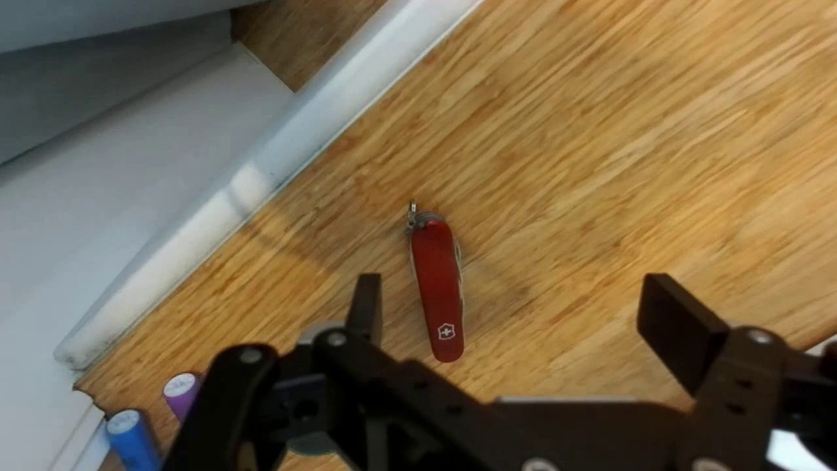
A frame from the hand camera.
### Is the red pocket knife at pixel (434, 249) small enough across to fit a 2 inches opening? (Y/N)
Y.

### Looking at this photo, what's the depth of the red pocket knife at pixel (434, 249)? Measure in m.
About 0.229 meters.

